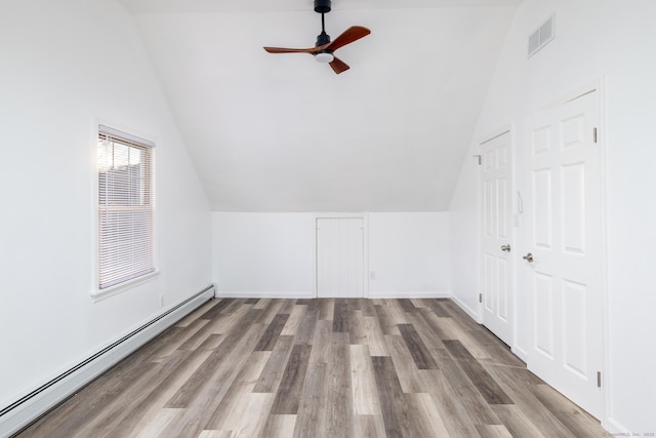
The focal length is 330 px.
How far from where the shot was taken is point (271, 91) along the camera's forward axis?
3.63 m

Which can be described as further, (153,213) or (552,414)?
(153,213)

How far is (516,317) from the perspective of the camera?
303cm

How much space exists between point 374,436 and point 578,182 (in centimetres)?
212

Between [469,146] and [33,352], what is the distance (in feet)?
14.8

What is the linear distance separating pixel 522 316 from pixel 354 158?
8.37 feet

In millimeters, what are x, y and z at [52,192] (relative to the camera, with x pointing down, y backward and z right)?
(-182, -2260, -1879)

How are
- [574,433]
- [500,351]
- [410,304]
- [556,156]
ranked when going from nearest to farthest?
[574,433], [556,156], [500,351], [410,304]

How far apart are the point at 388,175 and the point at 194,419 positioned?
347 centimetres

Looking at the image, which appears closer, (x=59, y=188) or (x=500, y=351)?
(x=59, y=188)

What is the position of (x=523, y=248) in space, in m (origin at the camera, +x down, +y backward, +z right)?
(0.26, -2.90, 1.71)

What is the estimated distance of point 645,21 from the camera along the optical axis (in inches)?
69.6

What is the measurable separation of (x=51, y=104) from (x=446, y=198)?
4.45 meters

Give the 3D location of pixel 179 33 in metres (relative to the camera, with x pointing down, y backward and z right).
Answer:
(-1.82, -3.24, -1.45)

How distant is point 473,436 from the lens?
76.5 inches

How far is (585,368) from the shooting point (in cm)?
220

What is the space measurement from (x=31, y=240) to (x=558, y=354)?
12.2 ft

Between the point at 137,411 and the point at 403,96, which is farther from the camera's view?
the point at 403,96

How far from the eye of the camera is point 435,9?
3.02 m

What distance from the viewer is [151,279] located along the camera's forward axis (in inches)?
135

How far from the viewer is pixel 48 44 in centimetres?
223

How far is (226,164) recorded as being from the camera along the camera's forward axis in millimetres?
4426

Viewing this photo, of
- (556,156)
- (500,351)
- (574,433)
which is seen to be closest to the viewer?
(574,433)
